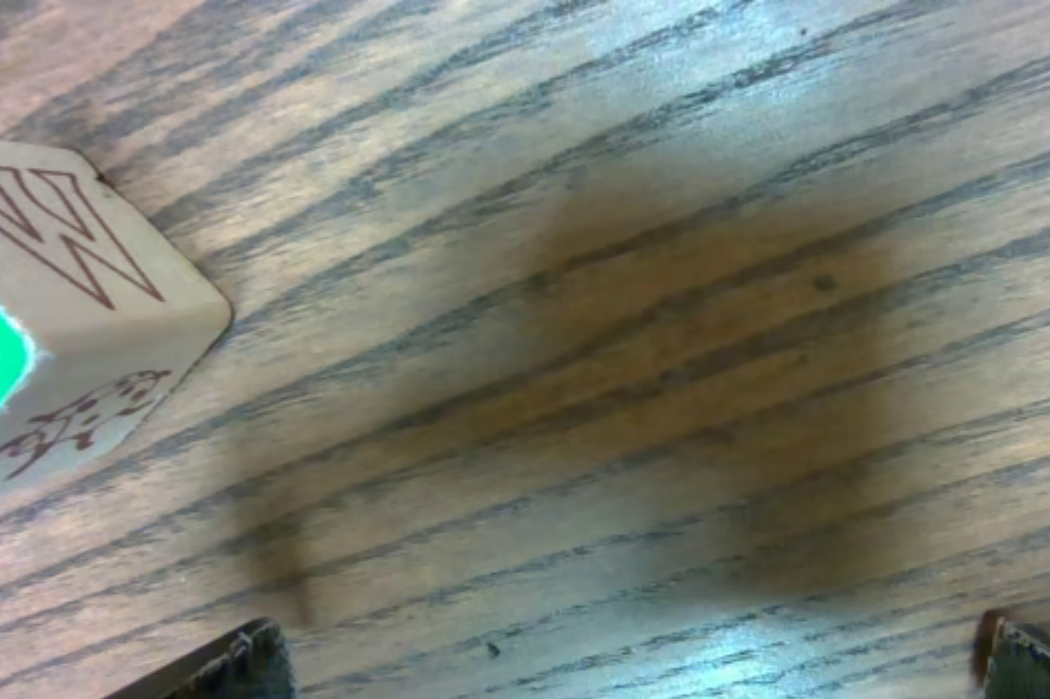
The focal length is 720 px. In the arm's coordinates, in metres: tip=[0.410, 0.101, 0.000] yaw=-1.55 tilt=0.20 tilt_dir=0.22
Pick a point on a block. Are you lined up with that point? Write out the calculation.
Block: at (81, 313)
Spot straight below the gripper: (636, 628)
Error right in the picture: about -0.056 m
Error up in the picture: about 0.047 m
Picture right, in the arm's axes = (cos(yaw), sin(yaw)) = (cos(-1.55), sin(-1.55)) = (0.021, -1.000)
Picture up, in the arm's axes = (-sin(yaw), cos(yaw)) = (1.000, 0.021)
Move = error right * picture right + error up * picture up = -0.056 * (0.021, -1.000) + 0.047 * (1.000, 0.021) = (0.046, 0.057) m
Target = tip + move = (0.410, 0.101) + (0.046, 0.057) = (0.456, 0.158) m
Distance to move = sqrt(0.046^2 + 0.057^2) = 0.073 m
Lined up (within 0.02 m)? 0.073 >= 0.02, so no
